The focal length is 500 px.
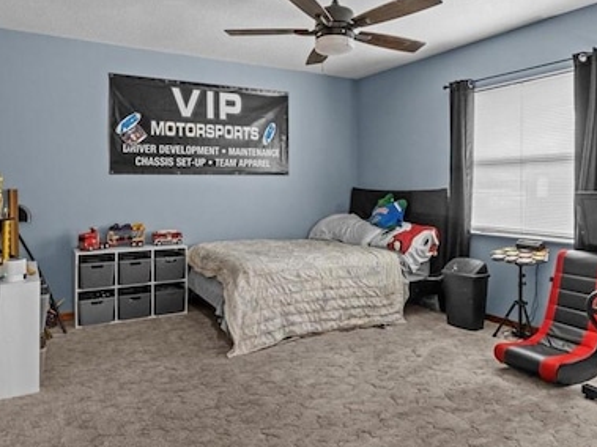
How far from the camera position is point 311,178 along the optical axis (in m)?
6.17

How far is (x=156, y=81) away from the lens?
5.11 meters

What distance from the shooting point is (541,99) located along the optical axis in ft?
13.9

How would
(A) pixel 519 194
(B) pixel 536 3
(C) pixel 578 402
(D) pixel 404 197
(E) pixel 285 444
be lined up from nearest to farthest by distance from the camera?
(E) pixel 285 444 → (C) pixel 578 402 → (B) pixel 536 3 → (A) pixel 519 194 → (D) pixel 404 197

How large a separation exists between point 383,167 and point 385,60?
4.12 ft

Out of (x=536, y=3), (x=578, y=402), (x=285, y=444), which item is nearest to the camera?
(x=285, y=444)

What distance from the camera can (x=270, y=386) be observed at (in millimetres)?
3180

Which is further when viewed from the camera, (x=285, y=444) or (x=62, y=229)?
(x=62, y=229)

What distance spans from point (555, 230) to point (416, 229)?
126cm

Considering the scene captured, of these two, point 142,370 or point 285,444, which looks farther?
point 142,370

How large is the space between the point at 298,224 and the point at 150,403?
11.3ft

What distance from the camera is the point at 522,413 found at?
2.82 metres

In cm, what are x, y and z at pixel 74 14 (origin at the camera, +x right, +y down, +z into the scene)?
(-183, -172, 405)

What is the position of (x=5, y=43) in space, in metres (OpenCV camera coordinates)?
(-2.62, -1.62, 4.43)

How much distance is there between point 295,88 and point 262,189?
1.30 metres

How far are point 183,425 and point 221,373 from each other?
720mm

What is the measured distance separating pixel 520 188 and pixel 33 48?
4.61m

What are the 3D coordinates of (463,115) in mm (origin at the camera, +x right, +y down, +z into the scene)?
(1610, -1055, 4815)

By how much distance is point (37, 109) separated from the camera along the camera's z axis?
15.2 feet

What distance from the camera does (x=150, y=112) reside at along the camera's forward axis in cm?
511

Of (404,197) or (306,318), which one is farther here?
(404,197)

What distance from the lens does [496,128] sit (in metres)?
4.64

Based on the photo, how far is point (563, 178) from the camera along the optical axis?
13.4 ft
